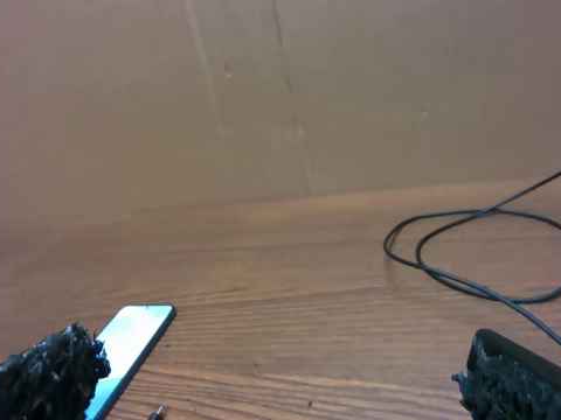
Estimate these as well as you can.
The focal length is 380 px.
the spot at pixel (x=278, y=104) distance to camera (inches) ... 23.8
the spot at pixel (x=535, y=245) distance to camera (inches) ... 15.5
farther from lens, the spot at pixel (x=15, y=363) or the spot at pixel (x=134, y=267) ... spot at pixel (x=134, y=267)
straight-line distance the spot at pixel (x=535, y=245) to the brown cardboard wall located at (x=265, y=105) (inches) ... 16.5
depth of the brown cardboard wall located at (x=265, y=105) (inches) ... 24.0
